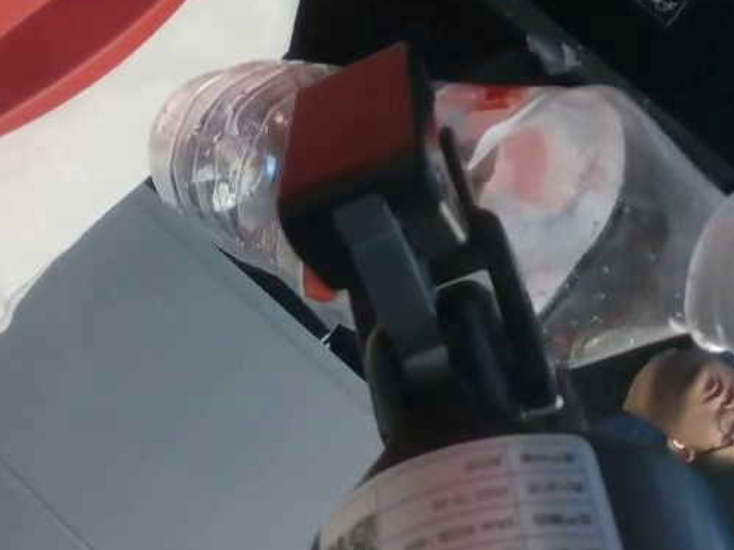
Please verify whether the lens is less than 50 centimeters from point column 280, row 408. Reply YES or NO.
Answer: NO.
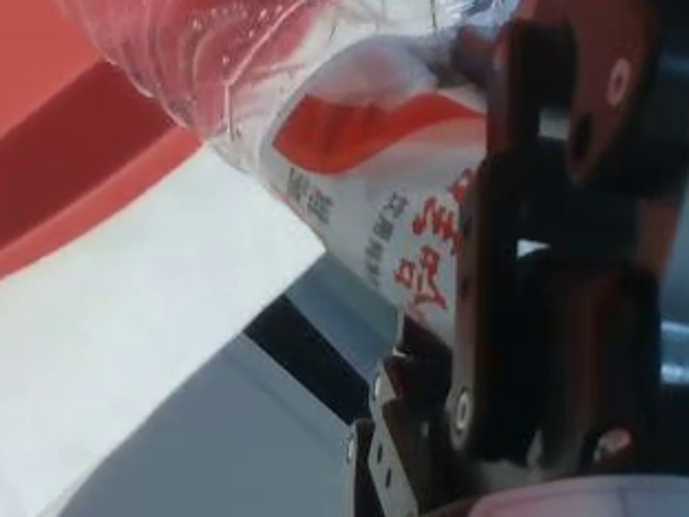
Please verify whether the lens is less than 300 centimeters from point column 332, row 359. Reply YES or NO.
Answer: YES.
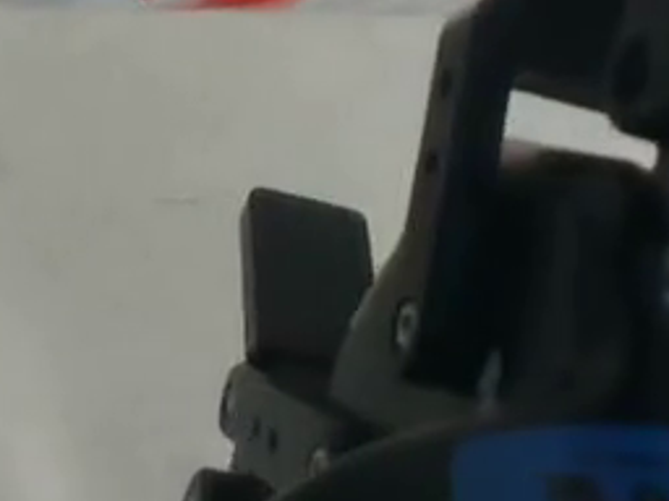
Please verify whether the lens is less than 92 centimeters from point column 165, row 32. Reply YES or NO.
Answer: YES.
